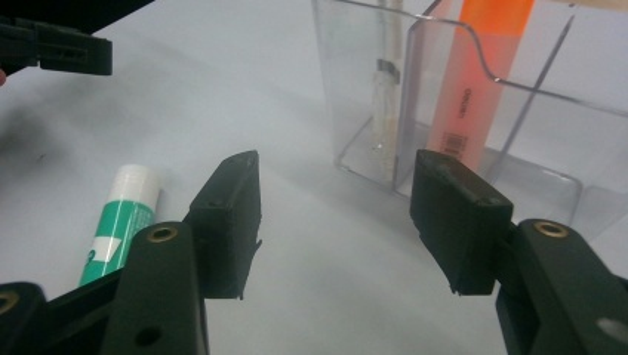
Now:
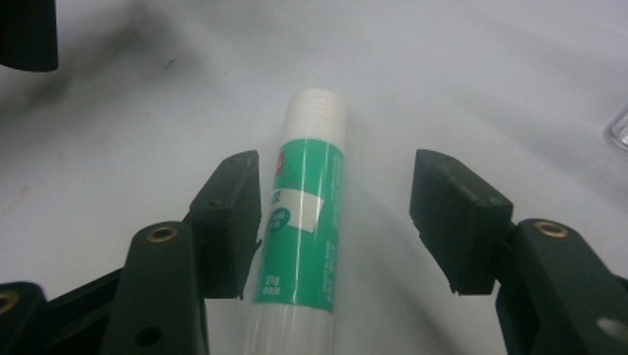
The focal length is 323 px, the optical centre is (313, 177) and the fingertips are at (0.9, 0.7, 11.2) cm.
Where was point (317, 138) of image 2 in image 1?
[129, 199]
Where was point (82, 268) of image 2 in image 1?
out of view
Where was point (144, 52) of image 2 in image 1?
[19, 152]
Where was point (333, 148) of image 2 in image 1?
[142, 205]
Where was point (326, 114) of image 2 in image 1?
[139, 183]
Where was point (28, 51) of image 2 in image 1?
out of view
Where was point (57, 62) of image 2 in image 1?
out of view
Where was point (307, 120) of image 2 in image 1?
[123, 187]
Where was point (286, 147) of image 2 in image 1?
[106, 207]
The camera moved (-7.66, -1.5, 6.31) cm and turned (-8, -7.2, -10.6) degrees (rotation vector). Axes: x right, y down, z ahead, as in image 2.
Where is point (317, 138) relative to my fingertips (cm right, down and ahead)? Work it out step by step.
Same point in image 1: (129, 199)
Lens distortion: small
With the camera's turn undone = (129, 199) rotated by (8, 7.2, 10.6) degrees = (181, 125)
Disparity in x = 181 − 317 = -136 px
Pixels from centre = 181 − 313 = -132 px
Depth = (focal length × move right − pixels from centre × move ahead) ÷ disparity = (323 × (-7.66) − (-132) × 6.31) ÷ (-136) = (-2474.18 − (-832.92)) ÷ (-136) = -1641.26 ÷ (-136) = 12.1 cm
Right of the camera = (x − centre x) × depth ÷ focal length = (317 − 313) × 12.1 ÷ 323 = 0.1 cm
Down from the camera = (y − centre y) × depth ÷ focal length = (138 − 177) × 12.1 ÷ 323 = -1.5 cm
From the fingertips = (right, down, depth) − fingertips = (0.1, -1.5, 12.1) − (0.9, 0.7, 11.2) = (-0.8, -2.2, 0.9) cm
Between the fingers? maybe
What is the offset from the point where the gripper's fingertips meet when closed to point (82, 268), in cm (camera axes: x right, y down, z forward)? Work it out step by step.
Same point in image 1: out of view, so can't triangulate
Depth by eye ≈ 12.6 cm
Right of the camera = (x − centre x) × depth ÷ focal length = (82 − 313) × 12.6 ÷ 323 = -9.0 cm
Down from the camera = (y − centre y) × depth ÷ focal length = (268 − 177) × 12.6 ÷ 323 = 3.5 cm
From the fingertips = (right, down, depth) − fingertips = (-9.0, 3.5, 12.6) − (0.9, 0.7, 11.2) = (-9.9, 2.8, 1.4) cm
Between the fingers? no
